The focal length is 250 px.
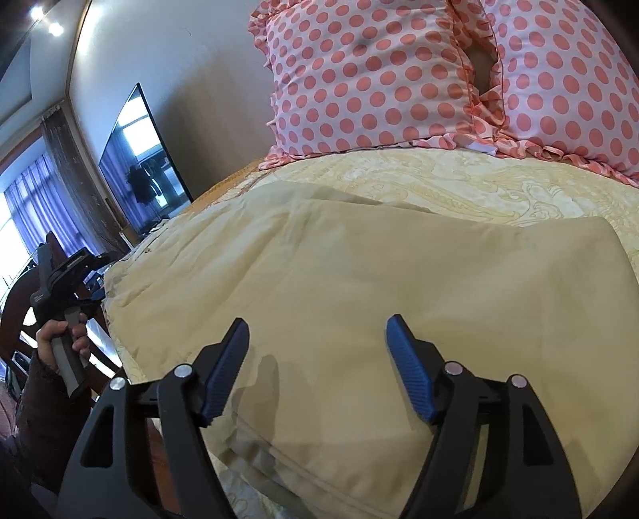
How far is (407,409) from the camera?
8.2 cm

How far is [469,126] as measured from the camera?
0.274m

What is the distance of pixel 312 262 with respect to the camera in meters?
0.177

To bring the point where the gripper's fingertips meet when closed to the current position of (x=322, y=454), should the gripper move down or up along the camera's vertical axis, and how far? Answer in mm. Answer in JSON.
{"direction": "down", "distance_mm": 42}

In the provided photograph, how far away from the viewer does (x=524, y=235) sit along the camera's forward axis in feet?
0.416

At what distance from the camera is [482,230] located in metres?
0.143

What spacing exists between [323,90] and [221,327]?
42.2cm

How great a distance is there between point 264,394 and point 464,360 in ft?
0.316

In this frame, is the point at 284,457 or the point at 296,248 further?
the point at 296,248

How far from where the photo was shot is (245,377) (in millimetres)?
119

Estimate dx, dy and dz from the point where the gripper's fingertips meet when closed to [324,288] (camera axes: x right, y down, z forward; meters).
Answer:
(0.002, -0.019, 0.026)

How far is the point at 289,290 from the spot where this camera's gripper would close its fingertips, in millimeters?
43

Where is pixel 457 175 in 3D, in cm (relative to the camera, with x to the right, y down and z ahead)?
(15.5, -9.7, 23.3)

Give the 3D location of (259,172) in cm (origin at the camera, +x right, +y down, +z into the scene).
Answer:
(-13.2, -19.6, 50.6)

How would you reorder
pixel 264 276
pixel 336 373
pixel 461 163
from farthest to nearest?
pixel 461 163 → pixel 264 276 → pixel 336 373

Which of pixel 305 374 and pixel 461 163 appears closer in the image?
pixel 305 374

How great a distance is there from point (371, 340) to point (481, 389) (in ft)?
0.202

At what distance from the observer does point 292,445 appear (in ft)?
0.274

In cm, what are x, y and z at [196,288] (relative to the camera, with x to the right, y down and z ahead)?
(-11.1, 2.5, 20.2)

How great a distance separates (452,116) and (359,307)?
0.338 m

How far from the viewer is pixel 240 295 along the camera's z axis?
17.4cm

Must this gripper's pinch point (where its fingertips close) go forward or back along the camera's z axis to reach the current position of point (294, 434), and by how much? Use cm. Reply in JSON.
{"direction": "back", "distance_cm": 4.2}

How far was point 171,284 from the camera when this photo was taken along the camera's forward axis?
224mm

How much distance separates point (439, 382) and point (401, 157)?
31.8 cm

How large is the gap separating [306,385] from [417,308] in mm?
69

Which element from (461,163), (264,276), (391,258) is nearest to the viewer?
(391,258)

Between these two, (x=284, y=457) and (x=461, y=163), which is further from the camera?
(x=461, y=163)
